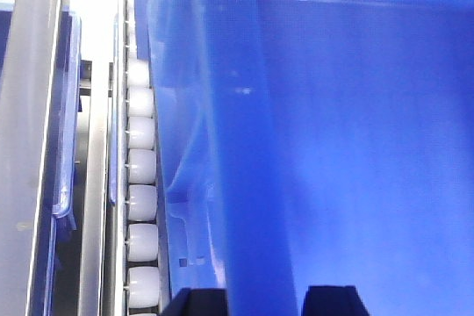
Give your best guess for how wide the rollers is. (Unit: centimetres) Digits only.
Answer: 2.3
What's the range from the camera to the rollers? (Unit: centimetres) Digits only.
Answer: 34.6
